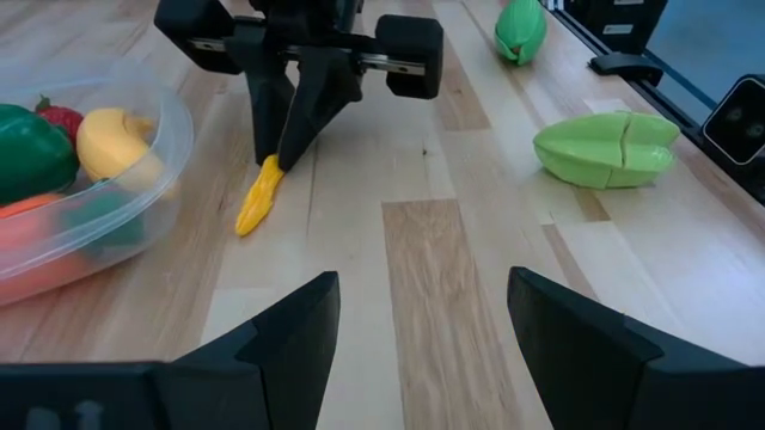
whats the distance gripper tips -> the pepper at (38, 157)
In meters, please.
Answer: 0.225m
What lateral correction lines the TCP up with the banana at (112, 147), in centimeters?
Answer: Left by 16.7cm
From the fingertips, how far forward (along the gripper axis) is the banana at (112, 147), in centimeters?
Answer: 12.3cm
